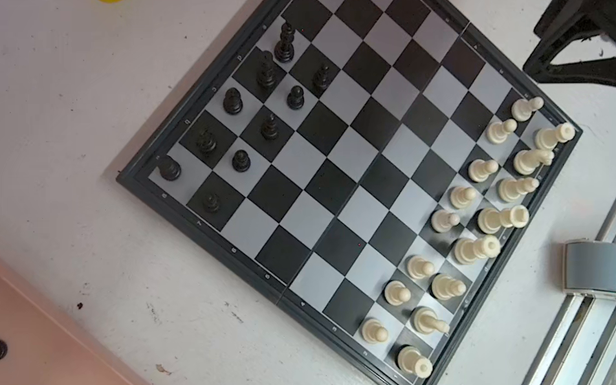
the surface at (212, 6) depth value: 33.1 cm
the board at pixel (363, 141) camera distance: 31.1 cm
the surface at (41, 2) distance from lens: 31.5 cm
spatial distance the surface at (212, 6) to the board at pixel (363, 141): 14.3 cm
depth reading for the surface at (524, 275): 33.7 cm
